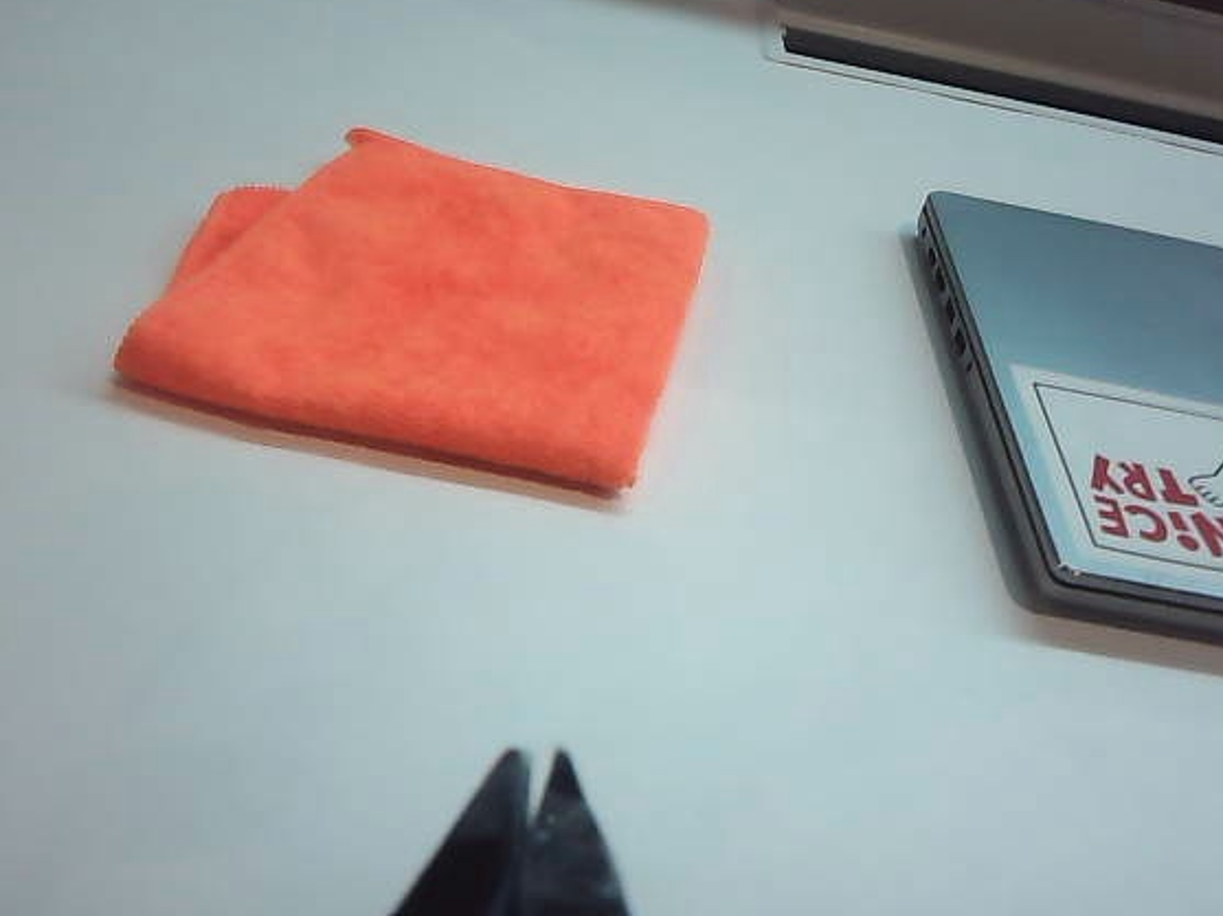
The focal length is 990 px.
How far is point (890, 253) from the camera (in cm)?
44.7
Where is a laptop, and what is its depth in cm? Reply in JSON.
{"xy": [1138, 367], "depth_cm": 37.2}
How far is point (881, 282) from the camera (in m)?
0.426
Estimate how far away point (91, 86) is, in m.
0.423
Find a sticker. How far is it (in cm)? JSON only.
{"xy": [1164, 477], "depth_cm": 32.4}
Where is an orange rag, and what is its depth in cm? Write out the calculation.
Pixel: (422, 299)
Edges: (189, 243), (671, 360)
Span in the image = sqrt((671 - 189)^2 + (360 - 243)^2) = 496 px
Real span ≈ 16.6 cm
Distance from the camera = focal length * real span / span in the image = 990 * 16.6 / 496 = 33.1 cm
